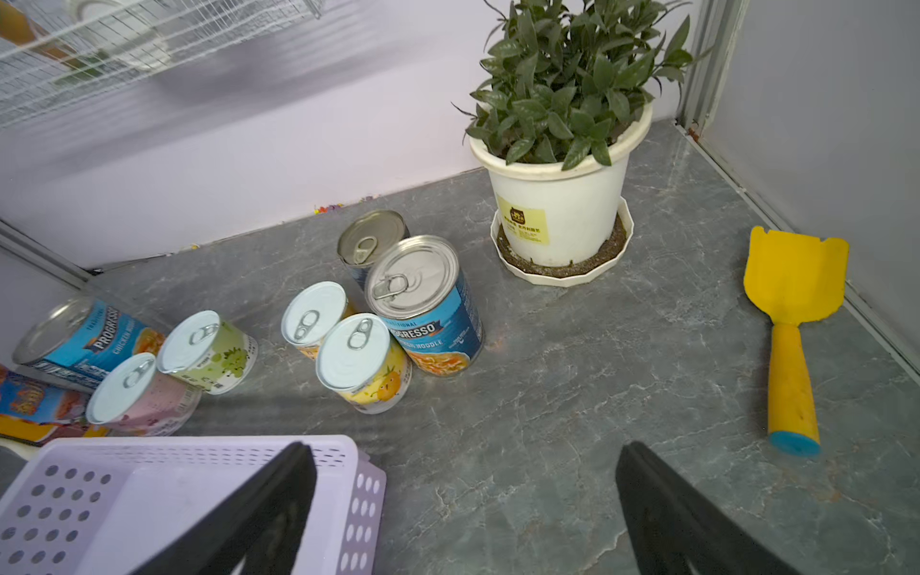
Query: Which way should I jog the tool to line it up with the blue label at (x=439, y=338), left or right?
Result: For the blue label at (x=439, y=338), it's left.
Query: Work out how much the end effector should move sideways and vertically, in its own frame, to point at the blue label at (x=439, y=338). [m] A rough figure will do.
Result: Shift 0.02 m left and 0.08 m down.
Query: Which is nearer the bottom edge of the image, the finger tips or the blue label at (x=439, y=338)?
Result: The finger tips are closer to the bottom edge than the blue label at (x=439, y=338).
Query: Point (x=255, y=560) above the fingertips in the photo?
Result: No.
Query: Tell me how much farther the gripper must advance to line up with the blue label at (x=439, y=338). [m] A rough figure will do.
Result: Estimated 0.17 m.
